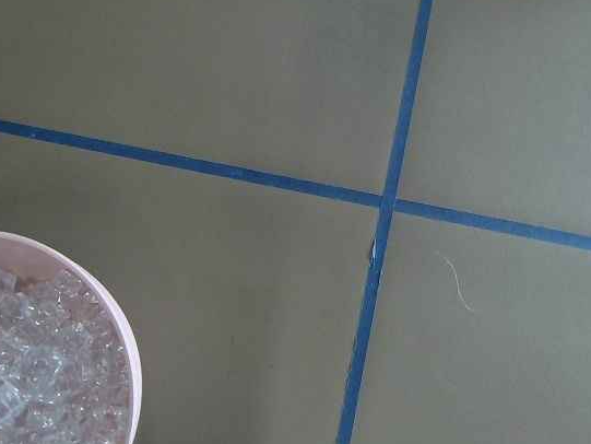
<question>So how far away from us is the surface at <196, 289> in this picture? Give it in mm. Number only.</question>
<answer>389</answer>
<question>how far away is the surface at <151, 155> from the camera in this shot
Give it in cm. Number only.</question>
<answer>39.9</answer>
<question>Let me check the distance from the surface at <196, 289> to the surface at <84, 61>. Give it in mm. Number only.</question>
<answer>208</answer>
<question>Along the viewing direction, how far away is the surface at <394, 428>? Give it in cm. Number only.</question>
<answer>37.8</answer>
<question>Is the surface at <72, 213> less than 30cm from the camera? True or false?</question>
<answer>False</answer>
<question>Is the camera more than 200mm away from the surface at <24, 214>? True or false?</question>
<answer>True</answer>
